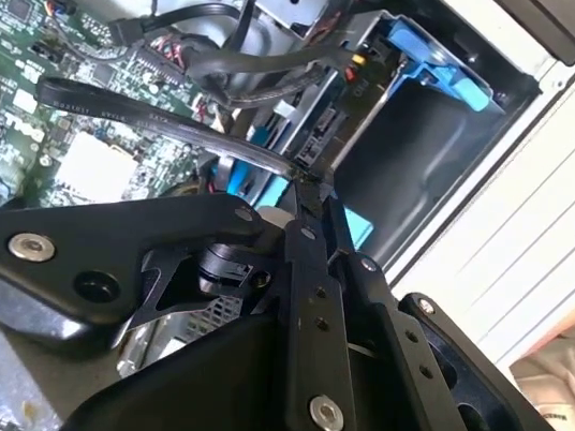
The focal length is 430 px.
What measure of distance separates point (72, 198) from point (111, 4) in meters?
0.139

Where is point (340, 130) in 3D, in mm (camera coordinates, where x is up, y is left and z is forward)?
(35, -22, 177)

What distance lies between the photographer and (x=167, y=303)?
0.099 m

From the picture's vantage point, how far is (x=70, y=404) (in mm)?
61

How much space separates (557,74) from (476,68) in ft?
0.094

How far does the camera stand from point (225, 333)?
8.0 cm

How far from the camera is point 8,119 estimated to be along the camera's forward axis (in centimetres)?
29.8

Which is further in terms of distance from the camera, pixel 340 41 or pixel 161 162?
pixel 161 162

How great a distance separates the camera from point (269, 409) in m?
0.067

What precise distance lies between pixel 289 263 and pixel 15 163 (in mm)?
291

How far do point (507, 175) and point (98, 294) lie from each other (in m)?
0.359

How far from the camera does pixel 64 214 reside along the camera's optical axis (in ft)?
0.261

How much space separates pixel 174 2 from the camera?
11.03 inches

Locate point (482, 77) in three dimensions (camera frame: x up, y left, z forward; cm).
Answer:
(5.6, -7.9, 17.1)

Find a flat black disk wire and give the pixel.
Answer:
(149, 109)

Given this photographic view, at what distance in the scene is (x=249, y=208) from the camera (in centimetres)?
11.5

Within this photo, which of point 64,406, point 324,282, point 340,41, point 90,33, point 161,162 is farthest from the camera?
point 161,162

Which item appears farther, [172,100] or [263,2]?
[172,100]
